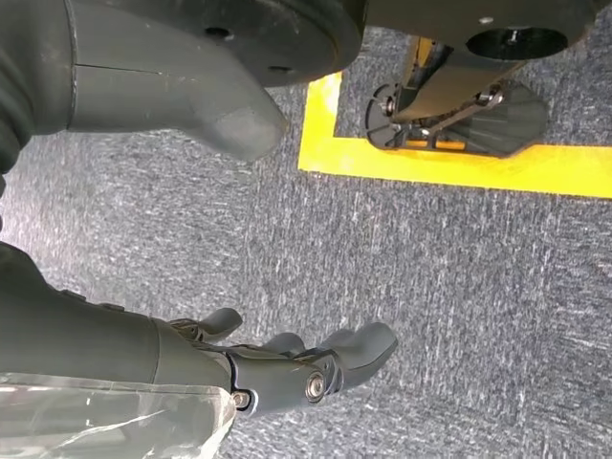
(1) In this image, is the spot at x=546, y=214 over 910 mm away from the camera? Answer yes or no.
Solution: no
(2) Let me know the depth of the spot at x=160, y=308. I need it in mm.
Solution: 1084 mm
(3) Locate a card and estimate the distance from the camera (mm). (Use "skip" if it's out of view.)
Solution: skip
